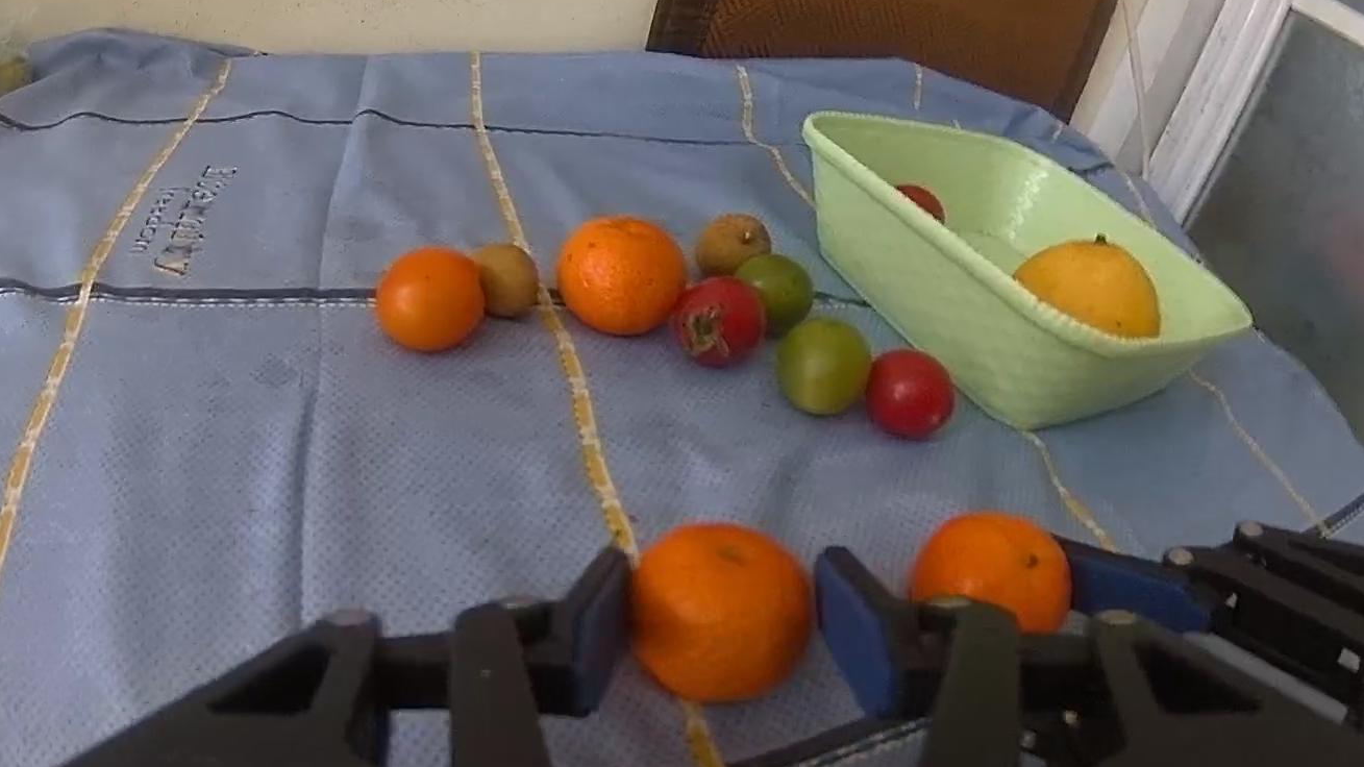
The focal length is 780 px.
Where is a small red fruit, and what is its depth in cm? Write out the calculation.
Position in the image: (910, 391)
Edges: (867, 383), (954, 405)
Span in pixels = sqrt((954 - 867)^2 + (405 - 383)^2) = 90 px
Actual span: about 2.8 cm
Depth = focal length * actual span / span in pixels = 780 * 2.8 / 90 = 24.3 cm
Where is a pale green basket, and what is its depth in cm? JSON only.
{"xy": [1025, 363], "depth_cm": 23.8}
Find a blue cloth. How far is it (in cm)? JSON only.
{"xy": [244, 467], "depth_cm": 15.8}
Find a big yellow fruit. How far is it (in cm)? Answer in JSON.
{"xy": [1089, 278], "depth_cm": 25.4}
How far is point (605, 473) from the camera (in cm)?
19.3
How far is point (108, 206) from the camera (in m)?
0.215
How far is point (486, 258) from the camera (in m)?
0.222
